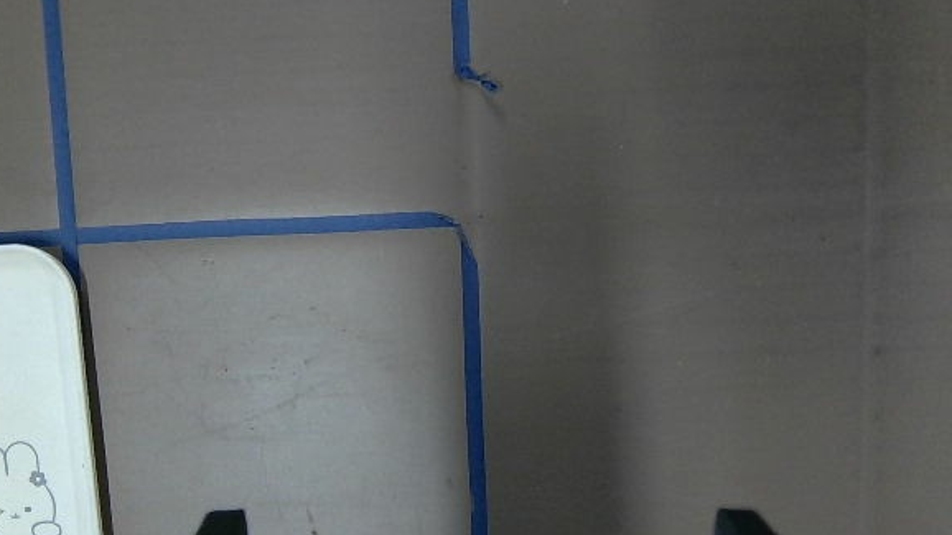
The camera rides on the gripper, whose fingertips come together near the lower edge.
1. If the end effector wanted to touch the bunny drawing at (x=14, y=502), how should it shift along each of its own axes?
left 27.2cm; down 13.3cm; forward 29.6cm
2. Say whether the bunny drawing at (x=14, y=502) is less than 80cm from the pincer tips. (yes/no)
yes
